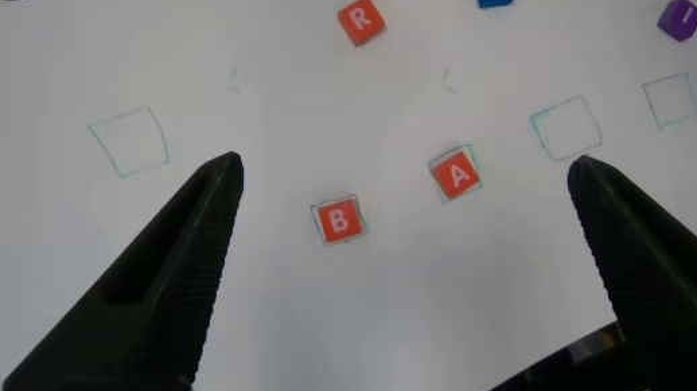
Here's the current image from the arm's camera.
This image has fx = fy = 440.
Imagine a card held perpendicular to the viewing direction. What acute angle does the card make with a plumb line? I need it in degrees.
85
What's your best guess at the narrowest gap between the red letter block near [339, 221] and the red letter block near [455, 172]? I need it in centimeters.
6.9
